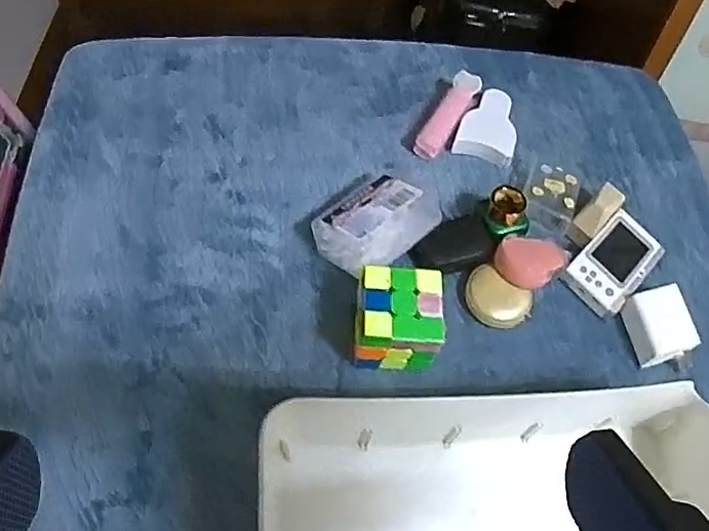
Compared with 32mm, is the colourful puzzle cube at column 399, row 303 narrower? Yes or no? No
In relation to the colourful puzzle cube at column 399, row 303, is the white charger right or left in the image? right
